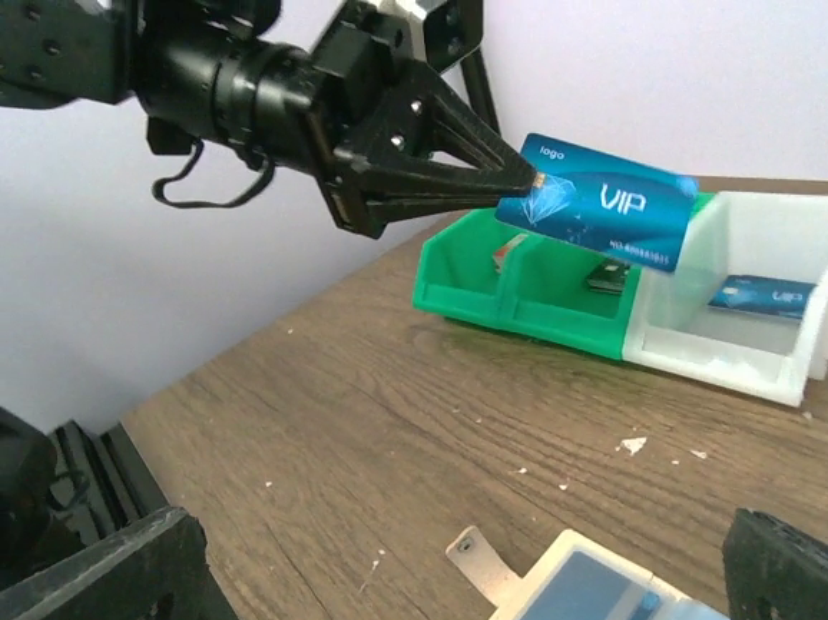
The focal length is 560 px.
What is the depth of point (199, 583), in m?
0.10
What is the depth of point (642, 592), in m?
0.29
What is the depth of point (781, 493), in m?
0.32
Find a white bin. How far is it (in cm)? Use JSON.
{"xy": [817, 239], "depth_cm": 44.0}
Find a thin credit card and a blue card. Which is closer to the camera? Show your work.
Thin credit card: at (752, 294), depth: about 46.6 cm
Blue card: at (606, 204), depth: about 25.3 cm
Compare the depths: 25.3 < 46.6
Answer: blue card
